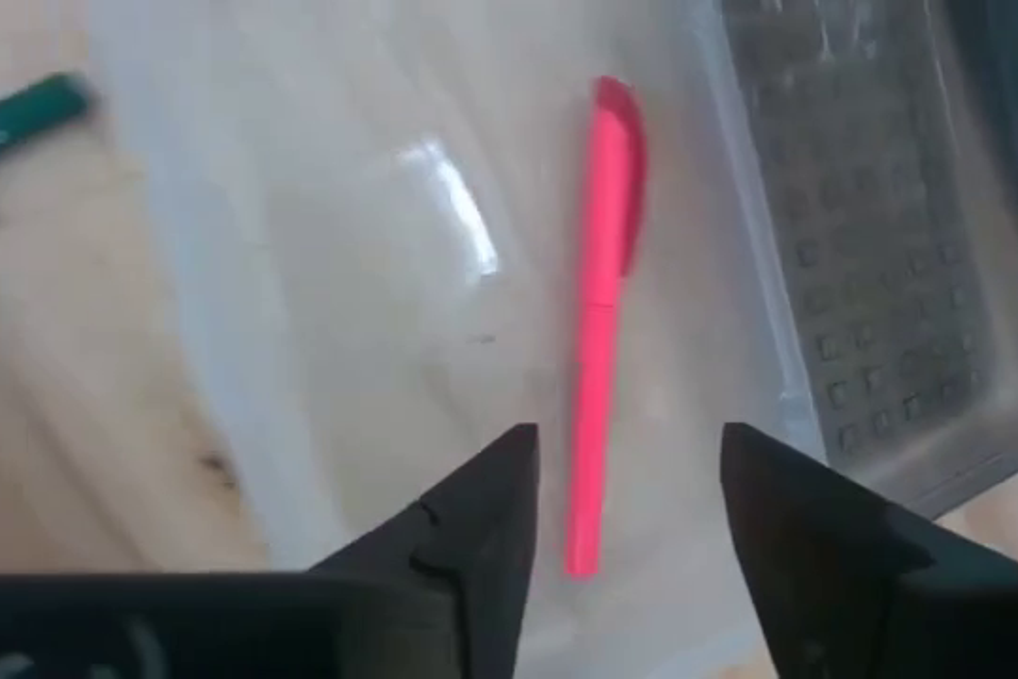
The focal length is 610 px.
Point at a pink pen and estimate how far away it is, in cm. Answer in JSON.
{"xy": [615, 138], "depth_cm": 16.7}
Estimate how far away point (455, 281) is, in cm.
16.2
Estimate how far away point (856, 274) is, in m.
0.215
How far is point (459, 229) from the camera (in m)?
0.163
